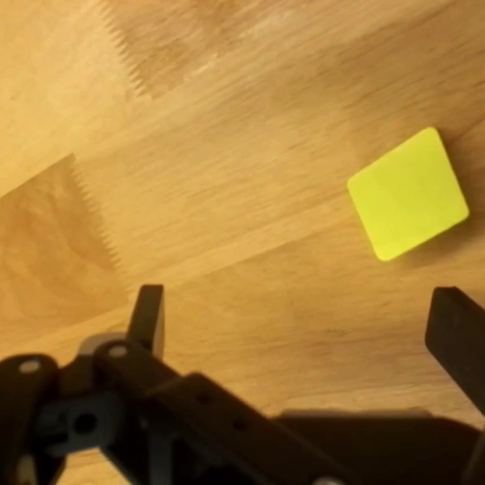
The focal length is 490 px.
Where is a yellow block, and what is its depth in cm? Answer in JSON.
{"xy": [409, 195], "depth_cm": 14.7}
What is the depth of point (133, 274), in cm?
23.6
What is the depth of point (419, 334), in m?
0.19
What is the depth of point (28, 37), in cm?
23.2
